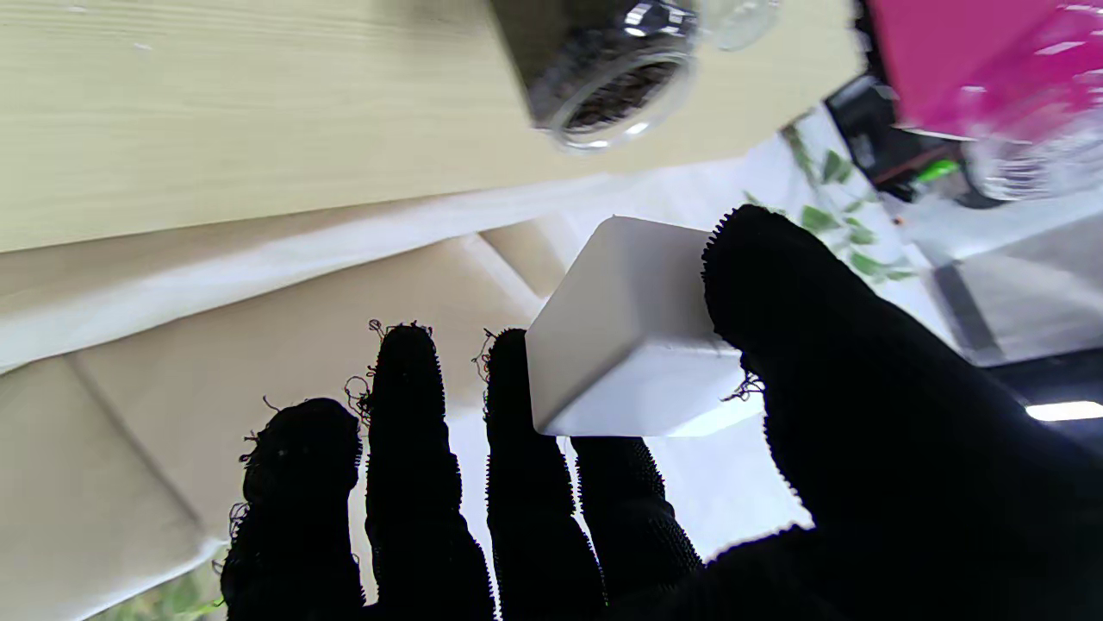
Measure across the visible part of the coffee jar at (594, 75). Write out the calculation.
True size ≈ 10.6 cm
Edges: (518, 75), (694, 75)
Size in the image = 694 - 518 = 176 px
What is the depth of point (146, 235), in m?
0.46
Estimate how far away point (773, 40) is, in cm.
56.5
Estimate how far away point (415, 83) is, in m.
0.41
